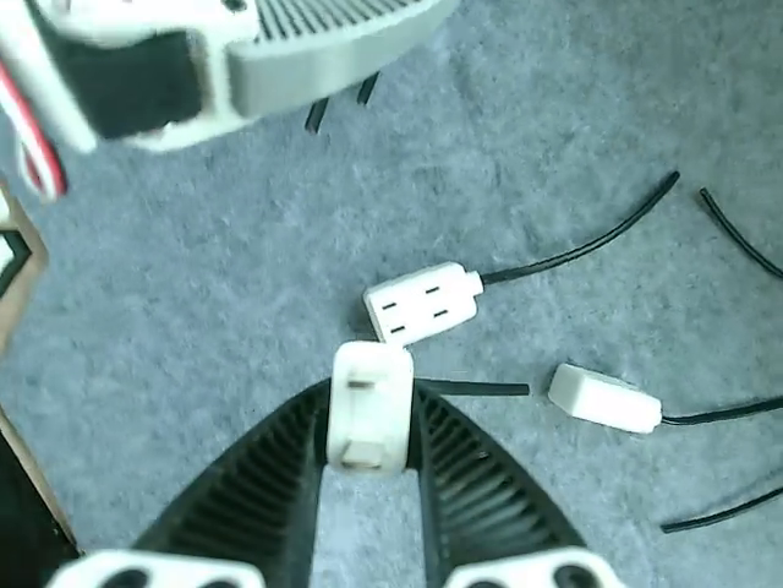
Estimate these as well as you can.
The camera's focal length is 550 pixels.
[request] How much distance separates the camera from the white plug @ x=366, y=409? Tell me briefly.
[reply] About 4.6 in.
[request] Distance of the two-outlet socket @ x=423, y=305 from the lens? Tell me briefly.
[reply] 10.0 in from the camera.
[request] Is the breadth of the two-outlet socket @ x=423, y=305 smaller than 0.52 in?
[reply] no
